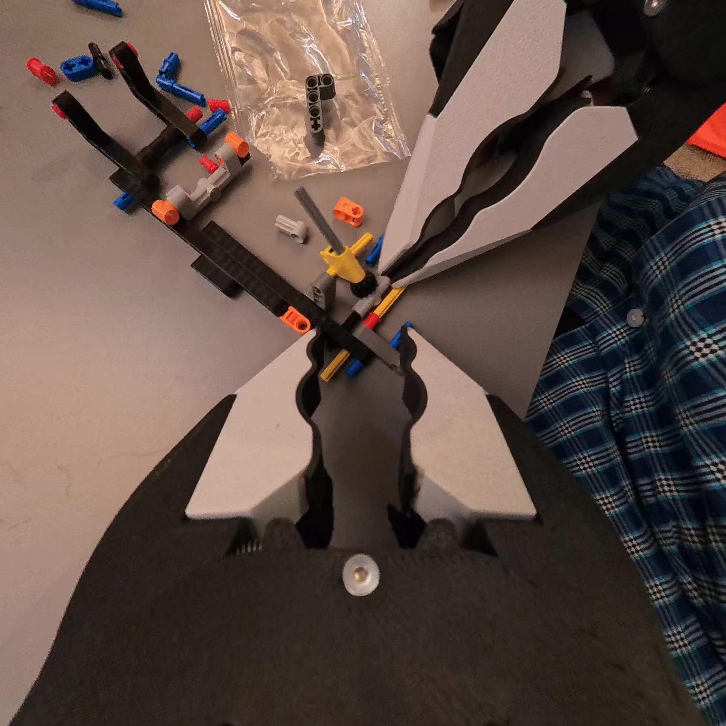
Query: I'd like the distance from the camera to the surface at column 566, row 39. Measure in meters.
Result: 0.102 m
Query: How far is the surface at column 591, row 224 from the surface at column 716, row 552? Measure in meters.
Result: 0.173 m
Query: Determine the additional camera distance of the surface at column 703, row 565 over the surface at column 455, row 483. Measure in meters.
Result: 0.065 m
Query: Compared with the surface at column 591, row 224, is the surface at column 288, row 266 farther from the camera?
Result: no
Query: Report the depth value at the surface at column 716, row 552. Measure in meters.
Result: 0.126 m
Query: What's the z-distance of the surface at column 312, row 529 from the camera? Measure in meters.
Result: 0.140 m
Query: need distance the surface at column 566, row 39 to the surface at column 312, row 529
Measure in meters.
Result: 0.211 m
